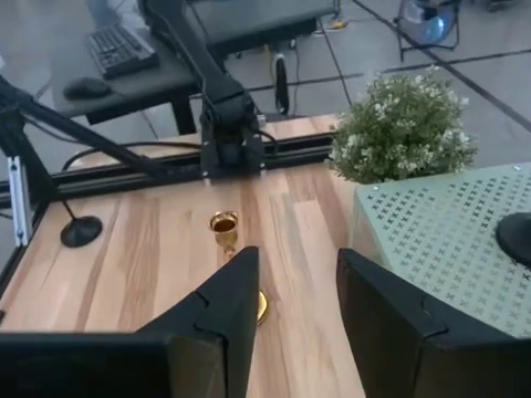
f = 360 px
Q: Direction check: does moving the shiny gold candle stick holder at x=224, y=221 to the small green potted plant mean going left or right in the image?
A: right
Q: Would the small green potted plant be too wide for fingers opened to 28 cm?
A: nope
Q: To reach the shiny gold candle stick holder at x=224, y=221, which vertical direction in the picture must the small green potted plant travel?
A: down
